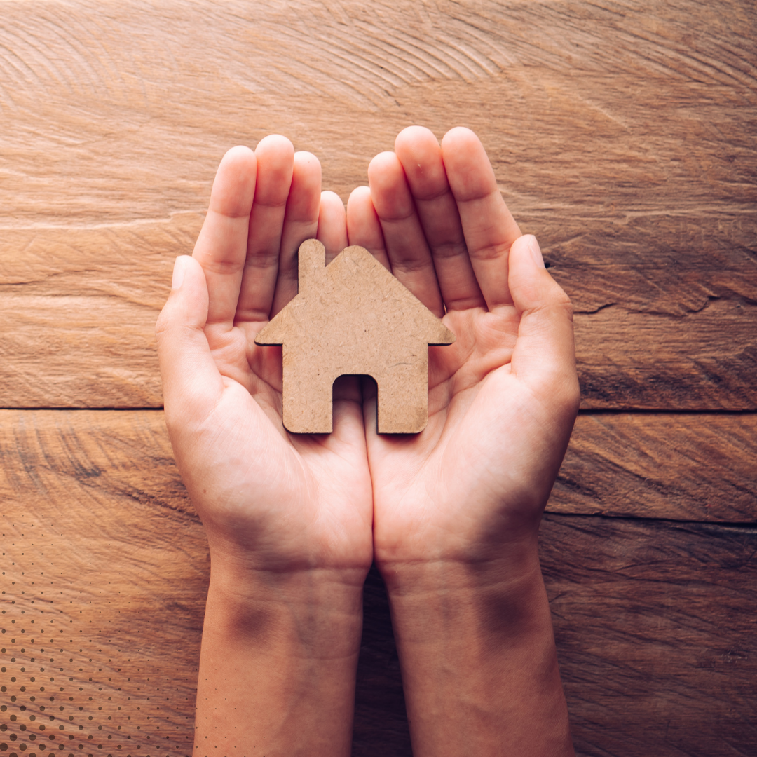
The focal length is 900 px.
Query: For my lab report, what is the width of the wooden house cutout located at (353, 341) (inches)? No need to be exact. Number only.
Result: 3
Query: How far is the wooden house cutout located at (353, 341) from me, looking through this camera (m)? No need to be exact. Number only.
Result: 0.34
